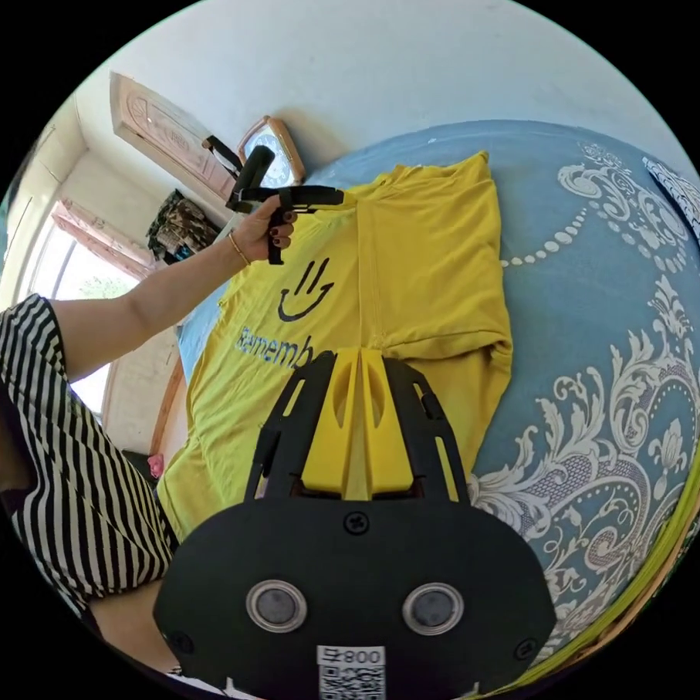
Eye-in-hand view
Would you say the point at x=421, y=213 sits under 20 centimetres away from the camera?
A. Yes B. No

B

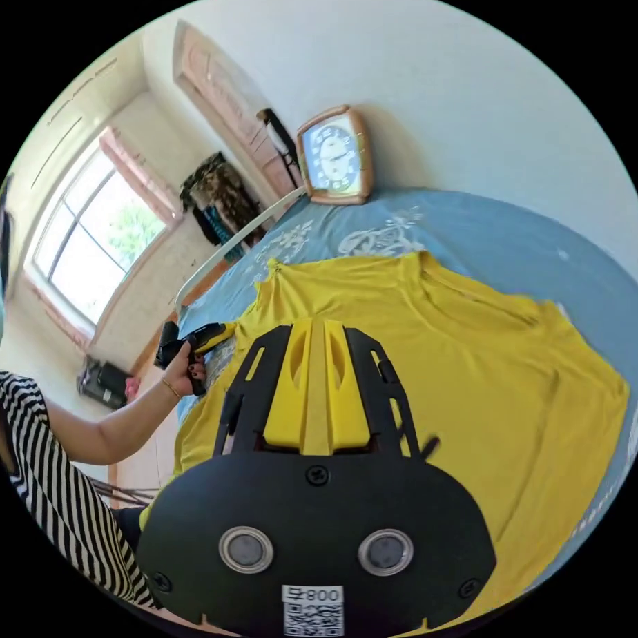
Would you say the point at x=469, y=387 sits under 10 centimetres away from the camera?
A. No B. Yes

A

